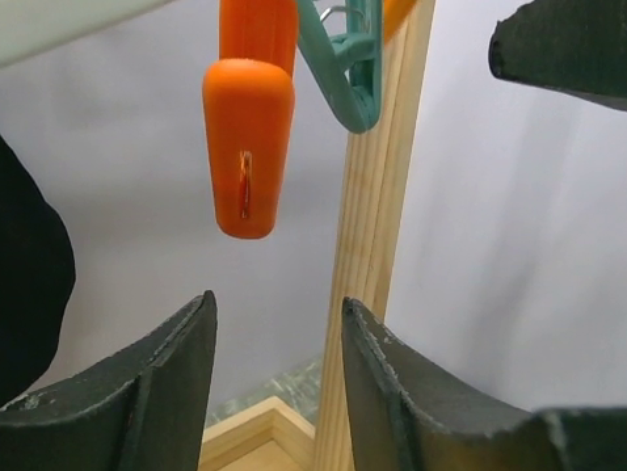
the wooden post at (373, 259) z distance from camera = 38.5 cm
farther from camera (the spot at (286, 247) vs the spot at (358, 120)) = The spot at (286, 247)
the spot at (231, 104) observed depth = 8.5 cm
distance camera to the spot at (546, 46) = 15.0 cm
